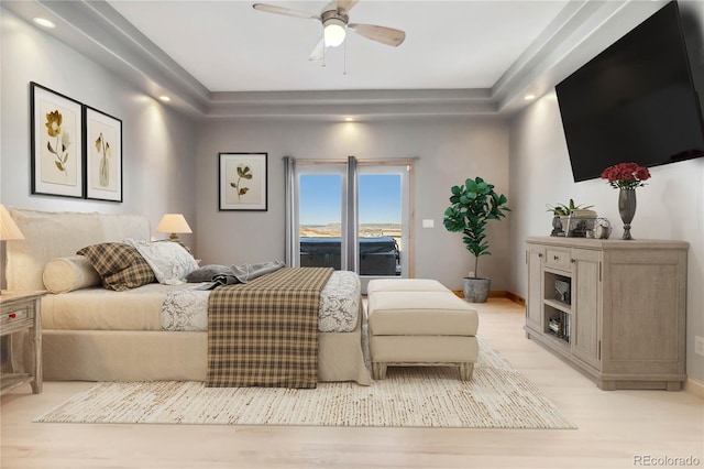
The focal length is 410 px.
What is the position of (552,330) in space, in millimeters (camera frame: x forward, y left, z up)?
(3482, -1691, -811)

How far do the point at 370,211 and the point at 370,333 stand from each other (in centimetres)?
361

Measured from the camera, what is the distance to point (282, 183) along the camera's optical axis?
6172 millimetres

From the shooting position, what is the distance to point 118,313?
2777mm

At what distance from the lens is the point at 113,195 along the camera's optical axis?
4.08 meters

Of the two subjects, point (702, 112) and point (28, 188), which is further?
point (28, 188)

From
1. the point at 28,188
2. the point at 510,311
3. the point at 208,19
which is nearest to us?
the point at 28,188

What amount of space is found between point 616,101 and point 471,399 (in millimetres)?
2499

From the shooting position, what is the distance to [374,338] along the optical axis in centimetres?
276

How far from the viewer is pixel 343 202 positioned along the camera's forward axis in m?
6.28

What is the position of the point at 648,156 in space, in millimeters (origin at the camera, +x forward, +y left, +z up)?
(2900, -2080, 544)

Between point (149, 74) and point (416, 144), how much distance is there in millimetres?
3572

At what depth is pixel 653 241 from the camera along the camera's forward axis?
2643 millimetres

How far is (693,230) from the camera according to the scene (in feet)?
8.45

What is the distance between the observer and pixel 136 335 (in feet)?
9.07

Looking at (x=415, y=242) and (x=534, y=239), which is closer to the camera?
(x=534, y=239)

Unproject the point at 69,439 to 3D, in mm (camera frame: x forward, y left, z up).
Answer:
(2027, 1384, -1006)

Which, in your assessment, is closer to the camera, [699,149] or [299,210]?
[699,149]

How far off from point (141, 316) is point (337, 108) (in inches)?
155

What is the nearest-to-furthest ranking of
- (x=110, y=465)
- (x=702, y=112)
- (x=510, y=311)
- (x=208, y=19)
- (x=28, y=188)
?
1. (x=110, y=465)
2. (x=702, y=112)
3. (x=28, y=188)
4. (x=208, y=19)
5. (x=510, y=311)

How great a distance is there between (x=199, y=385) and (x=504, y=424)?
1.87 m

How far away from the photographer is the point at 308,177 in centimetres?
628

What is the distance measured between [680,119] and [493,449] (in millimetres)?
2308
